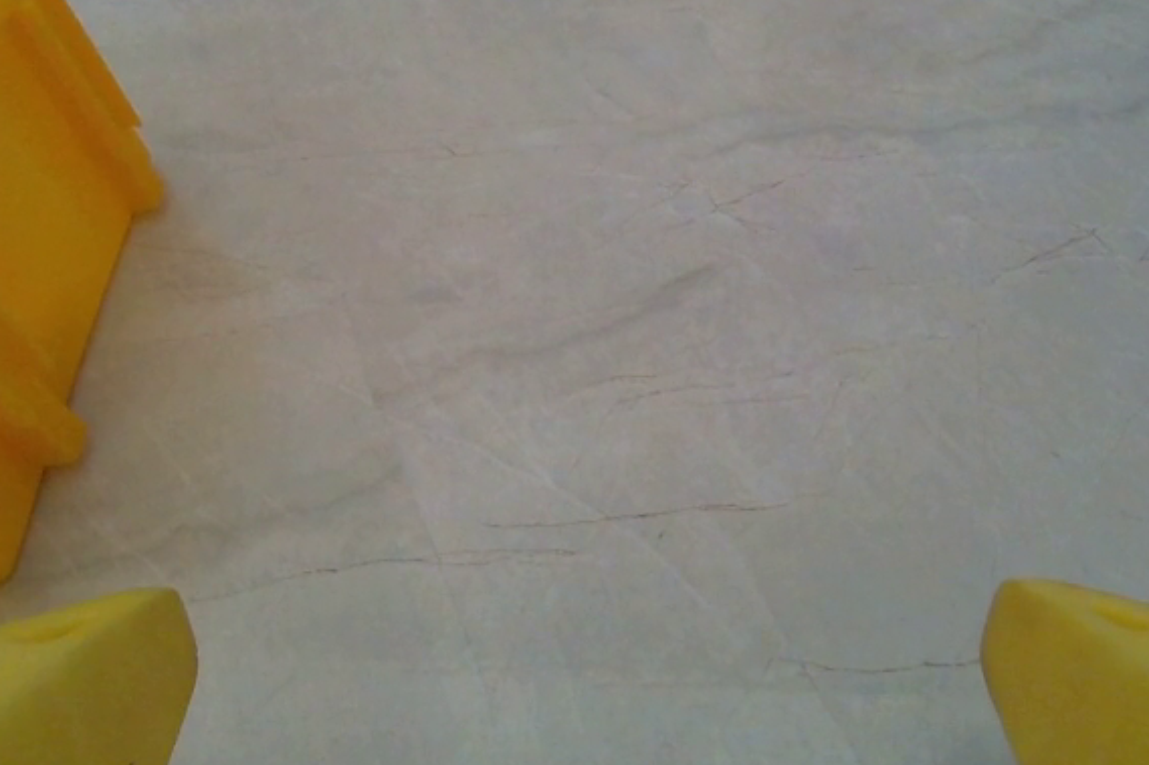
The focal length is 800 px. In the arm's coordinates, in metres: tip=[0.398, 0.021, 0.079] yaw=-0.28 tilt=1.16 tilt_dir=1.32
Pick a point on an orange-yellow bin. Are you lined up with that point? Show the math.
Orange-yellow bin: at (9, 225)
Going straight down, the gripper lands at: (612, 756)
Error right in the picture ≈ -0.135 m
Error up in the picture ≈ 0.105 m
Picture right, in the arm's axes = (cos(yaw), sin(yaw)) = (cos(-0.28), sin(-0.28)) = (0.961, -0.276)
Picture up, in the arm's axes = (-sin(yaw), cos(yaw)) = (0.276, 0.961)
Move = error right × picture right + error up × picture up = -0.135 × (0.961, -0.276) + 0.105 × (0.276, 0.961) = (-0.101, 0.138) m
New position = tip + move = (0.398, 0.021) + (-0.101, 0.138) = (0.297, 0.159) m
Length of the move = √((-0.101)² + 0.138²) = 0.171 m
Lined up (within 0.02 m)? 0.171 ≥ 0.02, so no
